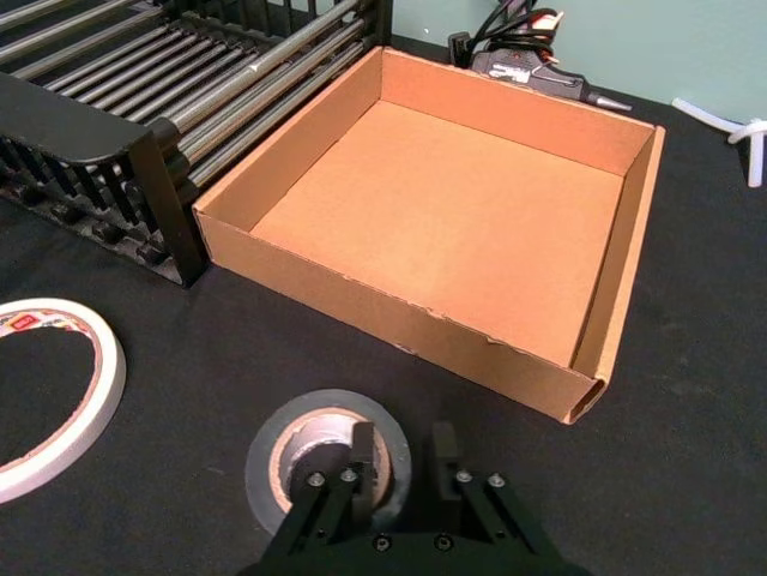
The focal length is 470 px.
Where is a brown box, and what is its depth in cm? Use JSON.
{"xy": [451, 210], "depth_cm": 28.9}
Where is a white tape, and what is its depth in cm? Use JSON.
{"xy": [30, 471], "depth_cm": 17.6}
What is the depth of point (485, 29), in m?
0.338
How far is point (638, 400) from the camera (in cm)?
21.6
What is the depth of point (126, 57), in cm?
37.4
